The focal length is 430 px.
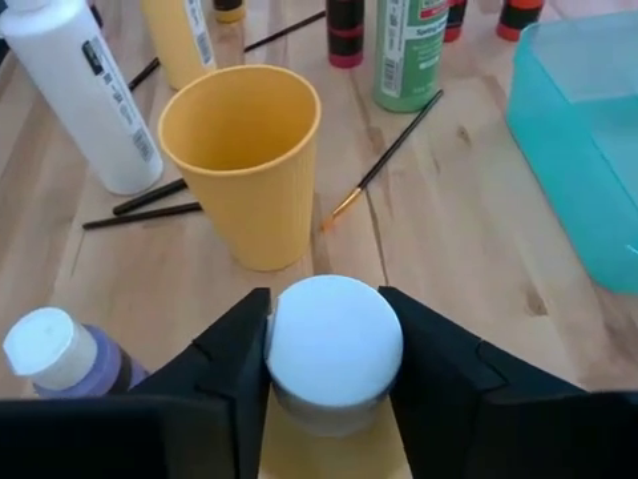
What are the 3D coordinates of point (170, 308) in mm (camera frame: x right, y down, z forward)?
(-95, 43, 269)

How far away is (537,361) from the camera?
0.240 m

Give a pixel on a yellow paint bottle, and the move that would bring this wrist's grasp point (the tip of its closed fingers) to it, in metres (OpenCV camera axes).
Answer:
[332,349], offset (-0.001, 0.004, -0.026)

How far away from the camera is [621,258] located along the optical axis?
0.774 feet

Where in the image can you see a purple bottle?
[68,362]

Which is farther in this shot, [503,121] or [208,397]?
[503,121]

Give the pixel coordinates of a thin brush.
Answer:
(384, 159)

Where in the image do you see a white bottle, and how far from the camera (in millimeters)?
(85, 81), 247 millimeters

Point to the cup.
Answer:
(245, 159)

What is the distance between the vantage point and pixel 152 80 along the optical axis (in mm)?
410

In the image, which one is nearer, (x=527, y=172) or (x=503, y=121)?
(x=527, y=172)

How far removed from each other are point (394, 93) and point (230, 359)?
1.037ft

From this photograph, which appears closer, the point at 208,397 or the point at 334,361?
the point at 208,397

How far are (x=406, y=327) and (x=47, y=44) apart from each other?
24.8 centimetres

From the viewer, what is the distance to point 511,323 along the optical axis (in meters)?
0.253

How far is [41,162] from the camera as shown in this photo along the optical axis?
1.157 feet

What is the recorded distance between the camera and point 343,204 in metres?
0.306

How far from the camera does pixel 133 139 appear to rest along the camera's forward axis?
0.295m

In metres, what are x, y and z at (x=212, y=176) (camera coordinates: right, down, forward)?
(-0.048, -0.028, 0.190)

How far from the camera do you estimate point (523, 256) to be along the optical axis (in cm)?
27.8

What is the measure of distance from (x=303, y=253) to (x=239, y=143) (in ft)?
0.270

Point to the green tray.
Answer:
(620, 159)

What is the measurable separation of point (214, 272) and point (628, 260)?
0.769ft
